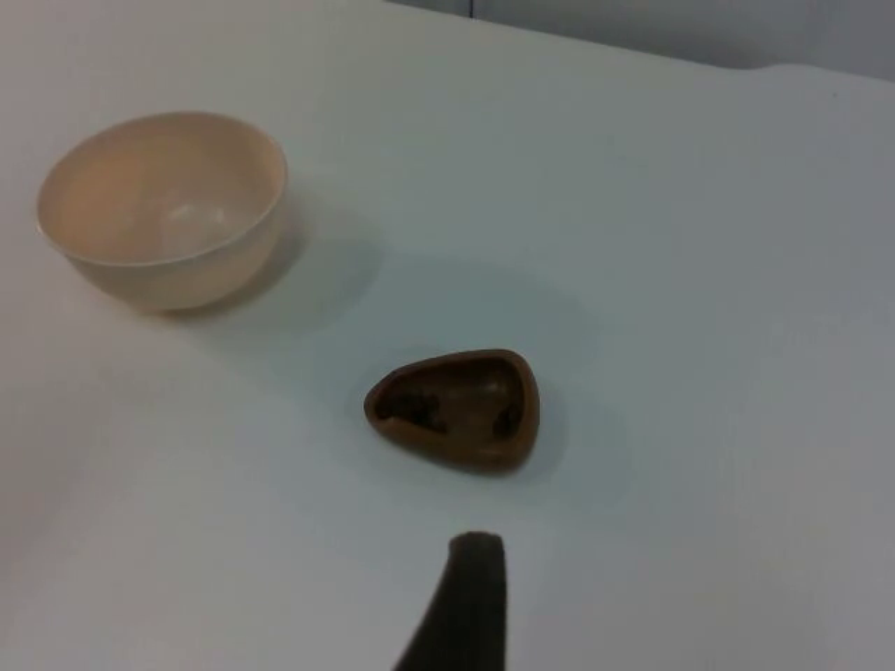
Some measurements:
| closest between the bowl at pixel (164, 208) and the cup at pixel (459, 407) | cup |
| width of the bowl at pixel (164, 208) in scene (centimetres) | 14.0 |
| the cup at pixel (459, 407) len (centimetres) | 9.5 |
